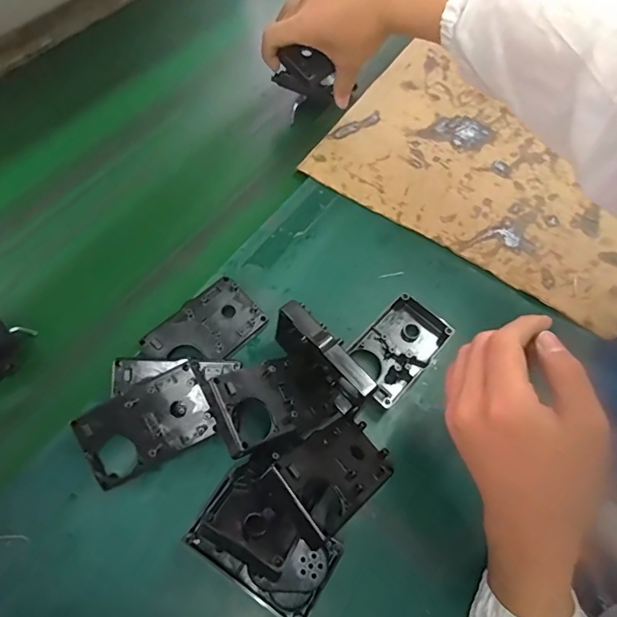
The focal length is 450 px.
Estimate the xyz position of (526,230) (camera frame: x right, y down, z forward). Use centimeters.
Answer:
(24.2, -8.7, 50.3)

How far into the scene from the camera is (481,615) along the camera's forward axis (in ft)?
1.052

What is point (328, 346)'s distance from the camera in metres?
0.356

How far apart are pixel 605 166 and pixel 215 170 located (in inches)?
16.06

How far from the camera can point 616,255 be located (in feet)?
1.634

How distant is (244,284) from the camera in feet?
1.458

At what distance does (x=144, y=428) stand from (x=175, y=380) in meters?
0.042

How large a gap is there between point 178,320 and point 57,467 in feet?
0.487

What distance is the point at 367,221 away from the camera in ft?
1.619

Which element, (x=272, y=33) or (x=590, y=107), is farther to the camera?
(x=272, y=33)

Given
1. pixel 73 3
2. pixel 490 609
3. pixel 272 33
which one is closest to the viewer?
pixel 490 609

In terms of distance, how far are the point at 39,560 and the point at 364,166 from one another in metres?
0.470

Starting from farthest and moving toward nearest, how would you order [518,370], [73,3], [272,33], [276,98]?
[73,3]
[276,98]
[272,33]
[518,370]

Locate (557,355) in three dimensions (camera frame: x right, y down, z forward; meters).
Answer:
(0.154, 0.029, 0.280)

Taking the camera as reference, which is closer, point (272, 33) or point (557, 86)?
point (557, 86)

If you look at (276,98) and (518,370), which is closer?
(518,370)

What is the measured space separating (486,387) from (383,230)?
257 mm

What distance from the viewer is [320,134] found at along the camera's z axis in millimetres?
552

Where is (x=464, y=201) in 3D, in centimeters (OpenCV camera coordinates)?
(17.8, -12.2, 51.4)

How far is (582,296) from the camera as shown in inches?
18.53

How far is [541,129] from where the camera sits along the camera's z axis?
37.9cm

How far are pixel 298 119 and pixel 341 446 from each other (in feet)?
1.327

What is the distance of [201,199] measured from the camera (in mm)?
550
